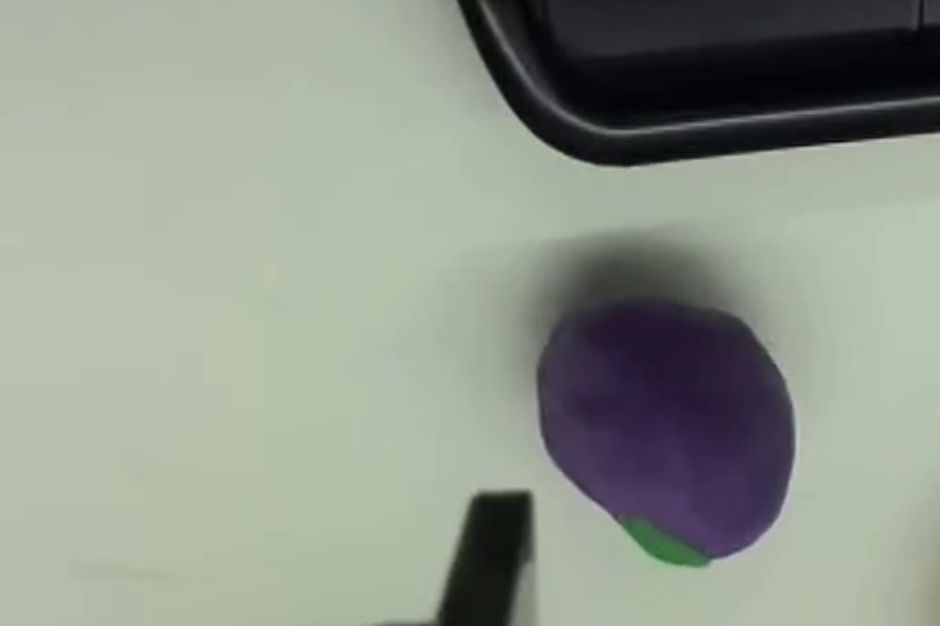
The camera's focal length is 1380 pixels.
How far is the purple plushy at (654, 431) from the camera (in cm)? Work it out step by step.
True span ≈ 7.0 cm
Edge pixels: (545, 440), (792, 421)
Span in the image = √((792 − 545)² + (440 − 421)²) = 248 px
Distance from the camera = focal length × true span ÷ span in the image = 1380 × 7.0 ÷ 248 = 39.0 cm
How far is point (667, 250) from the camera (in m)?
0.42
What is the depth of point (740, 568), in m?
0.47
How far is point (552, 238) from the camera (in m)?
0.41
